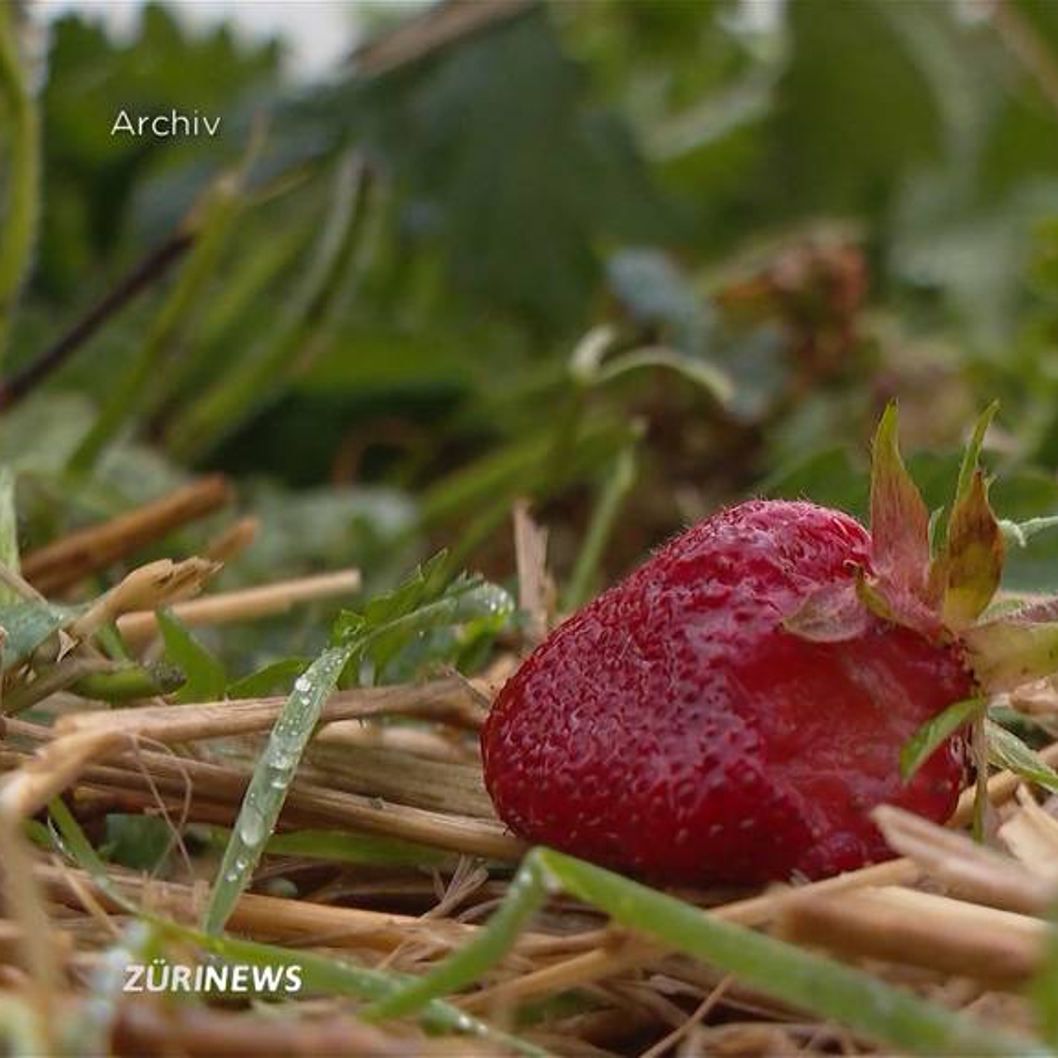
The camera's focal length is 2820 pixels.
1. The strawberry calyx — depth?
The depth is 0.193m.
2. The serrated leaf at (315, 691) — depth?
The depth is 0.205m.
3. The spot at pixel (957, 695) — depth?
The depth is 0.196m.
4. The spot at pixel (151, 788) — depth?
The depth is 0.203m.
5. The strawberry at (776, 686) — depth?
The depth is 0.192m.
